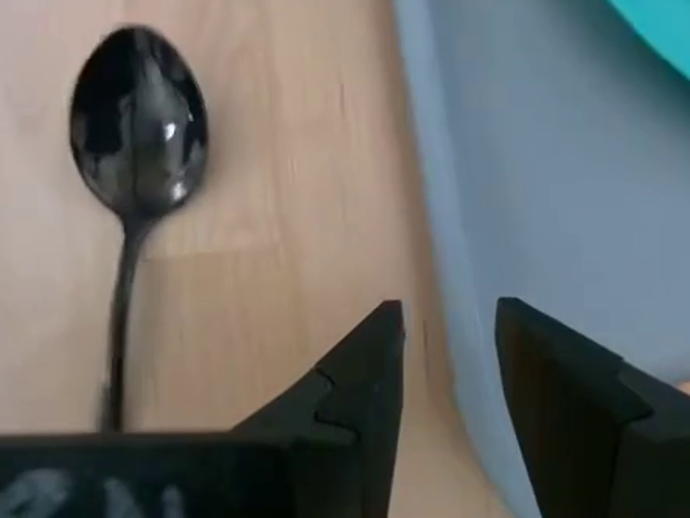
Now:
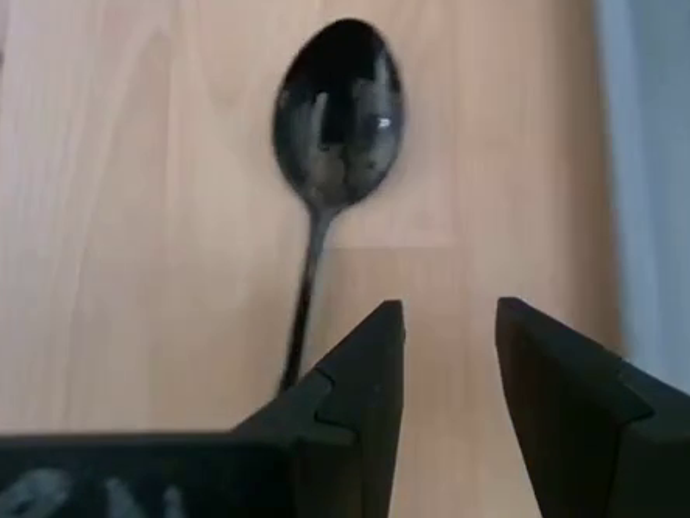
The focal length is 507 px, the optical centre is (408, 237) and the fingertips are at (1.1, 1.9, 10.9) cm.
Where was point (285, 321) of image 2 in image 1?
[101, 338]
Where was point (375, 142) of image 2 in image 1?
[166, 150]
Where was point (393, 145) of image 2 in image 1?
[198, 150]
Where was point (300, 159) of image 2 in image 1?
[99, 173]
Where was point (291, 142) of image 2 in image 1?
[86, 156]
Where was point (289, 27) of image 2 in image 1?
[90, 36]
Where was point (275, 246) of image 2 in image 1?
[89, 264]
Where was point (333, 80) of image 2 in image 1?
[119, 89]
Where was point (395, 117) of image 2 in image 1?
[196, 122]
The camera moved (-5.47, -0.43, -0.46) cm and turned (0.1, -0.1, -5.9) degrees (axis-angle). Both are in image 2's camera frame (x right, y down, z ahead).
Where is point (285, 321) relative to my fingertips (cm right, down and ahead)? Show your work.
In image 1: (101, 338)
Lens distortion: small
Without the rotation = (101, 338) rotated by (-0.1, 0.1, 5.9) degrees = (93, 307)
Parallax in x = 93 - 285 = -192 px
Pixels from centre = 93 - 408 = -315 px
Depth = (focal length × move right - pixels from centre × move ahead) / parallax = (507 × (-5.47) - (-315) × (-0.46)) / (-192) = (-2773.29 - 144.9) / (-192) = -2918.19 / (-192) = 15.2 cm
Right of the camera = (x - centre x) × depth / focal length = (285 - 408) × 15.2 / 507 = -3.7 cm
Down from the camera = (y - centre y) × depth / focal length = (321 - 237) × 15.2 / 507 = 2.5 cm
Offset = (right, down, depth) - fingertips = (-3.7, 2.5, 15.2) - (1.1, 1.9, 10.9) = (-4.8, 0.6, 4.3) cm
Between the fingers? no
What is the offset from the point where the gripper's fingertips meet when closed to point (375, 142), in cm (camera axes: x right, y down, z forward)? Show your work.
In image 1: (166, 150)
Lens distortion: small
Without the rotation = (166, 150) rotated by (-0.1, 0.1, 5.9) degrees = (177, 127)
Parallax in x = 177 - 375 = -198 px
Pixels from centre = 177 - 408 = -231 px
Depth = (focal length × move right - pixels from centre × move ahead) / parallax = (507 × (-5.47) - (-231) × (-0.46)) / (-198) = (-2773.29 - 106.26) / (-198) = -2879.55 / (-198) = 14.5 cm
Right of the camera = (x - centre x) × depth / focal length = (375 - 408) × 14.5 / 507 = -0.9 cm
Down from the camera = (y - centre y) × depth / focal length = (142 - 237) × 14.5 / 507 = -2.7 cm
Offset = (right, down, depth) - fingertips = (-0.9, -2.7, 14.5) - (1.1, 1.9, 10.9) = (-2.0, -4.6, 3.6) cm
Between the fingers? no
